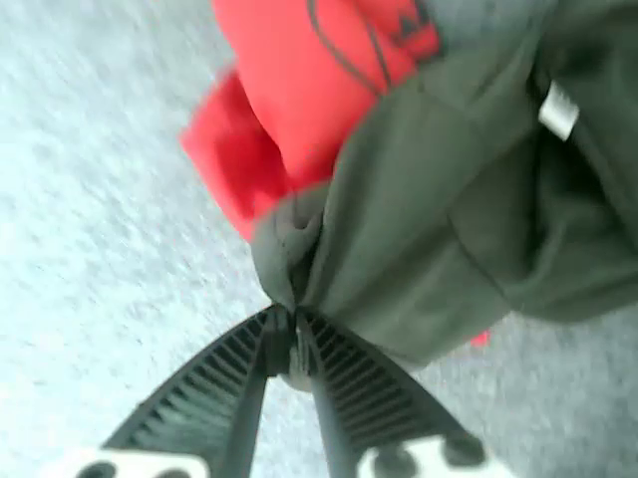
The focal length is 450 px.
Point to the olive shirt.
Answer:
(449,218)

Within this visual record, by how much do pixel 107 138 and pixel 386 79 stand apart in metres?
0.151

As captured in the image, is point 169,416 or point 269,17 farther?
point 269,17

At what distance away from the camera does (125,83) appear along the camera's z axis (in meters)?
0.233

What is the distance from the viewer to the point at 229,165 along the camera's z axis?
7.77 inches

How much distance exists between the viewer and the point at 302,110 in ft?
0.614

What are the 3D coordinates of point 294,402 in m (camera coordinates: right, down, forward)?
(-0.013, 0.093, 0.257)

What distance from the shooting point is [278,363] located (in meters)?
0.120

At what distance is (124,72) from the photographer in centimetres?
23.2

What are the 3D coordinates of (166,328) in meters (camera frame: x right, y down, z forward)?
(-0.086, 0.050, 0.257)

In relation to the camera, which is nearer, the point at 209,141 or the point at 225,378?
the point at 225,378

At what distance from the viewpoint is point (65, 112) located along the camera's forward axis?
239mm

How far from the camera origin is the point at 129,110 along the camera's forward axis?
9.26 inches

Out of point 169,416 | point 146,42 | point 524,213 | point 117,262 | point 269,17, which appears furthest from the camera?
point 117,262

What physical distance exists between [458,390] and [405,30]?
0.599 feet

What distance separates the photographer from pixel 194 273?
0.815 feet

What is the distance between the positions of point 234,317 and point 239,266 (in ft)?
0.097

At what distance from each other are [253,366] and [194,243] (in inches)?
6.04

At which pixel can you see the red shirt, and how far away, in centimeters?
[299, 90], 18.7 centimeters
